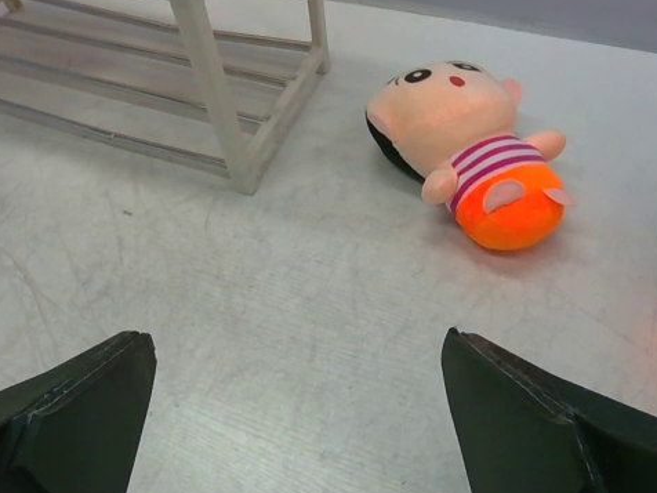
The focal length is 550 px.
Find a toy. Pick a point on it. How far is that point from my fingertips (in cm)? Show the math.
Where the fingertips would meet: pixel (287, 335), depth ≈ 14.9 cm
Toy: pixel (440, 120), depth ≈ 40.3 cm
Forward = object depth − fingertip depth = 40.3 − 14.9 = 25.4 cm
Right of the fingertips ≈ 10.9 cm
Down from the fingertips ≈ -12.7 cm
Straight-line distance = √(forward² + right² + down²) = √(25.4² + 10.9² + (-12.7)²) = 30.4 cm
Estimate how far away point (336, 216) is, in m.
0.467
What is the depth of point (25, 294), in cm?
46.1
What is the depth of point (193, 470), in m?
0.367
